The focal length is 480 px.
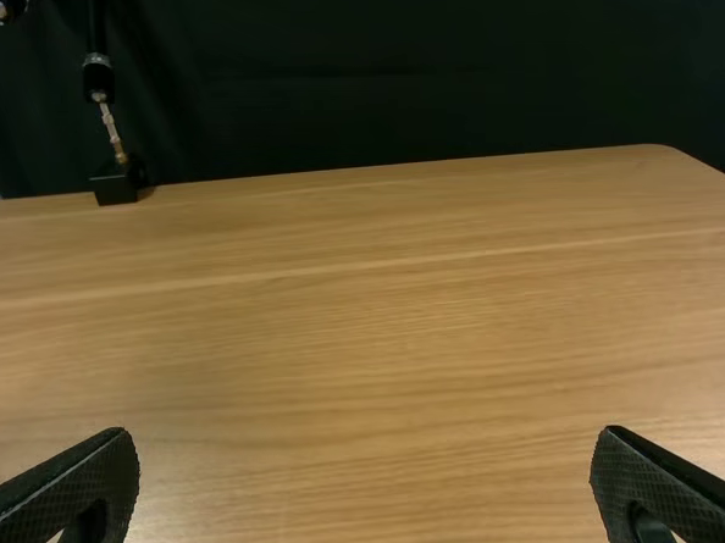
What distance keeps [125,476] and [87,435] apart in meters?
0.233

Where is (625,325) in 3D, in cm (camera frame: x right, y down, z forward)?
(19.1, 3.9, 34.2)

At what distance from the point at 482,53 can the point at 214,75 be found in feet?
1.206

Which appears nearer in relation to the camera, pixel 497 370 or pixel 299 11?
pixel 497 370

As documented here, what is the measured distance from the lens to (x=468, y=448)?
0.859 ft

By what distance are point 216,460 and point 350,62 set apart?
55.2 centimetres

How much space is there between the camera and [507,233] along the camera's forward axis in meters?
0.461

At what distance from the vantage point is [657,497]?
0.238 ft

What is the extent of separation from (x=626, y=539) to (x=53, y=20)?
2.447ft

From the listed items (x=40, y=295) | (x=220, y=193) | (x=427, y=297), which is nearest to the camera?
(x=427, y=297)

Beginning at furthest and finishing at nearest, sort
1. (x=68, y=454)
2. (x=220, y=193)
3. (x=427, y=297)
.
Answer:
1. (x=220, y=193)
2. (x=427, y=297)
3. (x=68, y=454)

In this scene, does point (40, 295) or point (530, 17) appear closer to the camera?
point (40, 295)

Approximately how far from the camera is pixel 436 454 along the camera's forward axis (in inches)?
10.22

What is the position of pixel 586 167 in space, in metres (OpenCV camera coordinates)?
(0.277, -0.128, 0.587)

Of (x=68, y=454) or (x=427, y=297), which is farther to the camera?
(x=427, y=297)

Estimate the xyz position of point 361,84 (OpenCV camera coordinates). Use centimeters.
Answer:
(-0.1, -26.0, 66.4)

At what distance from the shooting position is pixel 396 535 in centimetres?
22.3

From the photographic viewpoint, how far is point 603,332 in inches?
13.25

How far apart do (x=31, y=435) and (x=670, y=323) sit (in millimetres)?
434

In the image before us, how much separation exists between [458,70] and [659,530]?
0.673m

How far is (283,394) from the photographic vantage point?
11.88 inches

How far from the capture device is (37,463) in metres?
0.267

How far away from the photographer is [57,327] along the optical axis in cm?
36.9
